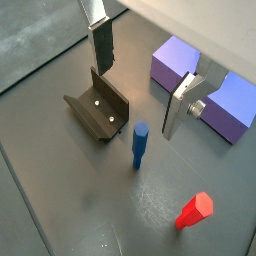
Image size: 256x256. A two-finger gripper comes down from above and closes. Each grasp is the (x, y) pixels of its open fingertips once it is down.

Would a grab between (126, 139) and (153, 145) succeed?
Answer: Yes

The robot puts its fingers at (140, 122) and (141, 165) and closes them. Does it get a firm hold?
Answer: Yes

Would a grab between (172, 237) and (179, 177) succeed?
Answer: No

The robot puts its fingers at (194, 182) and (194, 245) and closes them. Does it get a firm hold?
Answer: Yes

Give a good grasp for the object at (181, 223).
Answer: [[184, 192], [205, 233]]

